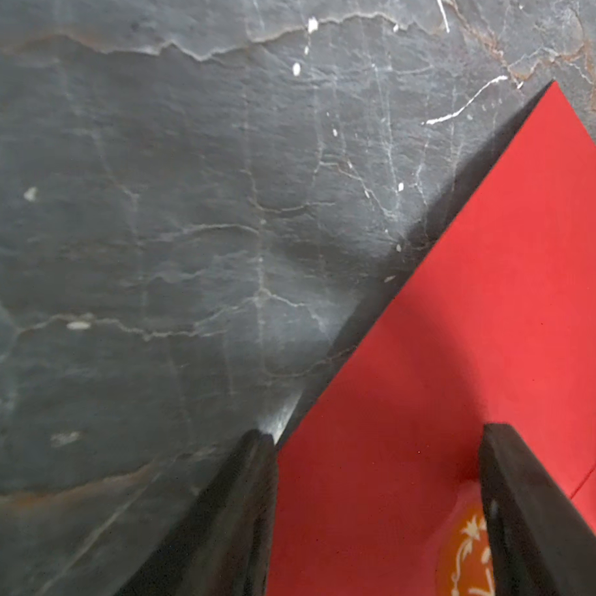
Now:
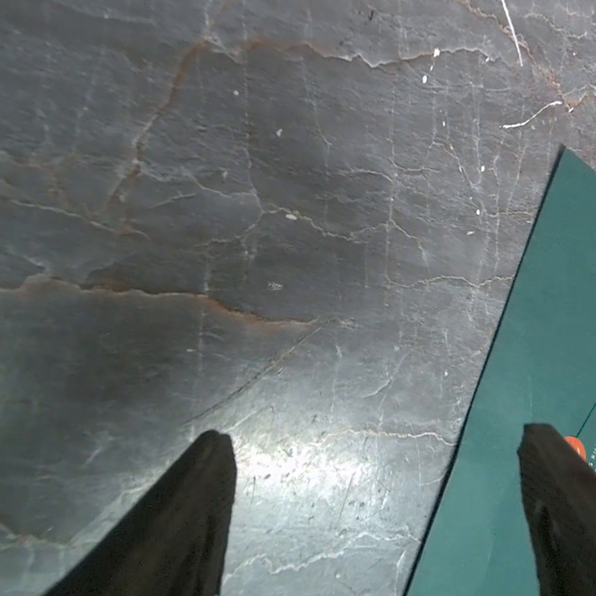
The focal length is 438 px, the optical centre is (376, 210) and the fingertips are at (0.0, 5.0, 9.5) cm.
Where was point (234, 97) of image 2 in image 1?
out of view
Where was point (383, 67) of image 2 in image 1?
[220, 58]
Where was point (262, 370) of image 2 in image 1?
[61, 566]
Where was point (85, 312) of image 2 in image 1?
out of view
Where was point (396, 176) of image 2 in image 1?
[263, 224]
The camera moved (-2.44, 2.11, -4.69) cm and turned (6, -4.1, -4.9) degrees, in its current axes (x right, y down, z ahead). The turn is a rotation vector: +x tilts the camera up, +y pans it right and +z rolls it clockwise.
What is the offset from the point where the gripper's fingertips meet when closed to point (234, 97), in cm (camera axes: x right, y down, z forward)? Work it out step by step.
Same point in image 1: out of view, so can't triangulate
Depth ~ 11.7 cm
Right of the camera ~ -3.8 cm
Down from the camera ~ -2.8 cm
Offset = (right, down, depth) - fingertips = (-3.8, -2.8, 11.7) - (0.0, 5.0, 9.5) = (-3.8, -7.8, 2.2) cm
If I closed now, would that point be between the fingertips? no
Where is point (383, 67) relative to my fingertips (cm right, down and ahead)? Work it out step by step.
Same point in image 1: (220, 58)
Lens distortion: small
Corrected for the turn = (220, 58) rotated by (-6, 4.1, 4.9) degrees = (270, 100)
Disparity in x = 270 - 383 = -113 px
Pixels from centre = 270 - 376 = -106 px
Depth = (focal length * move right - pixels from centre * move ahead) / disparity = (438 * (-2.44) - (-106) * (-4.69)) / (-113) = (-1068.72 - 497.14) / (-113) = -1565.86 / (-113) = 13.9 cm
Right of the camera ~ 0.2 cm
Down from the camera ~ -4.2 cm
Offset = (right, down, depth) - fingertips = (0.2, -4.2, 13.9) - (0.0, 5.0, 9.5) = (0.2, -9.2, 4.4) cm
If I closed now, would that point be between the fingertips? no
